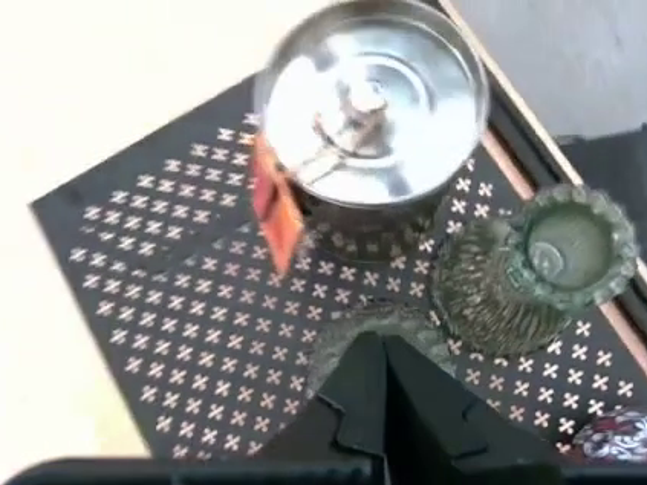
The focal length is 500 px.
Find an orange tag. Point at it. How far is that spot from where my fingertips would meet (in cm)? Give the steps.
Where the fingertips would meet: pixel (385, 357), depth ≈ 10.9 cm
Orange tag: pixel (273, 199), depth ≈ 16.5 cm
Forward = object depth − fingertip depth = 16.5 − 10.9 = 5.6 cm
Right of the fingertips ≈ -3.2 cm
Down from the fingertips ≈ -4.3 cm
Straight-line distance = √(forward² + right² + down²) = √(5.6² + (-3.2)² + (-4.3)²) = 7.8 cm
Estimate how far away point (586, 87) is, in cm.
126.1
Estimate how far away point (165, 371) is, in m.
0.241
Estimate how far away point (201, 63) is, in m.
0.420
